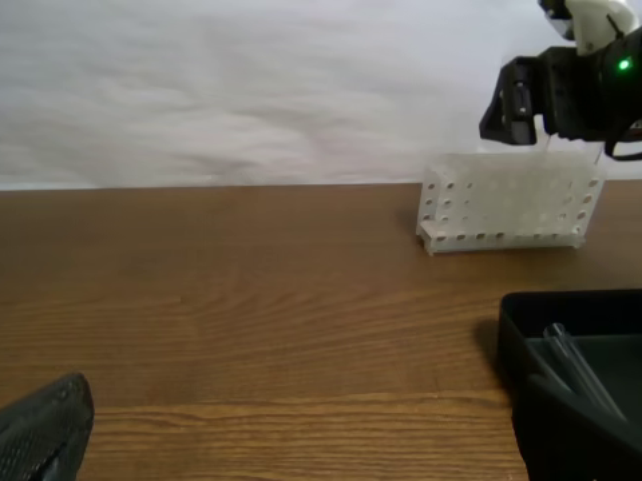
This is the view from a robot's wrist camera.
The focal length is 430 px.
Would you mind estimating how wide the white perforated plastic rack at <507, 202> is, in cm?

about 10.3 cm

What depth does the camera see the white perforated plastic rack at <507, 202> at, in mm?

about 446 mm

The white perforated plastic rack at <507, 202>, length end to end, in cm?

about 18.1 cm

